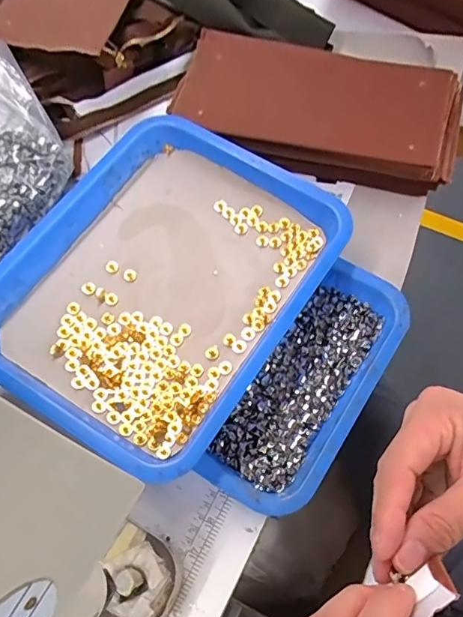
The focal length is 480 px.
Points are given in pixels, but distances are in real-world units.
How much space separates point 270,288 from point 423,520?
0.237 meters

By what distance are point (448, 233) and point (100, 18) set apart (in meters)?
1.047

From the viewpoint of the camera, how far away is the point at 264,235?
0.439 meters

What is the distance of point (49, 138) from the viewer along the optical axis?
0.481 meters

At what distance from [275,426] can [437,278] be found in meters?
1.081

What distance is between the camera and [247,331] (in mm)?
395

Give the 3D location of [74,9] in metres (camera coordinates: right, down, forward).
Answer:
(-0.146, -0.272, 0.518)

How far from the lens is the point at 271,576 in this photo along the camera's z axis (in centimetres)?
76.4

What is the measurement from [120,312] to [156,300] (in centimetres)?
3.1

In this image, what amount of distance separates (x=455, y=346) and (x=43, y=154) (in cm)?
121.8

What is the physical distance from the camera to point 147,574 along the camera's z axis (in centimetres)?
31.3

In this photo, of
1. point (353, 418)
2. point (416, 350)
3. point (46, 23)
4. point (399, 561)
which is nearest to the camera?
point (399, 561)

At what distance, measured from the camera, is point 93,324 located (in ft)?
1.325

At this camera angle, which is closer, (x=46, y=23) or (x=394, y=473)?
(x=394, y=473)

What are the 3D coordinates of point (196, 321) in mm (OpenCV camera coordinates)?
(-28, 14, 404)

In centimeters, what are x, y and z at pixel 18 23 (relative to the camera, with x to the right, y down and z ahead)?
(-19.2, -25.0, 50.0)

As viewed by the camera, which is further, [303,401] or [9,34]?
[9,34]

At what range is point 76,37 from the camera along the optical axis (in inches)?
19.59

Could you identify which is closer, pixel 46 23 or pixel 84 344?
pixel 84 344

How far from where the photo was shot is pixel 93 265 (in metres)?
0.429

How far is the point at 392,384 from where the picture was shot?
145.1cm

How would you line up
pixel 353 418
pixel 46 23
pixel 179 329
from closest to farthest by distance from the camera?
pixel 353 418
pixel 179 329
pixel 46 23

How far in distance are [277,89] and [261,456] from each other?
36.4 centimetres
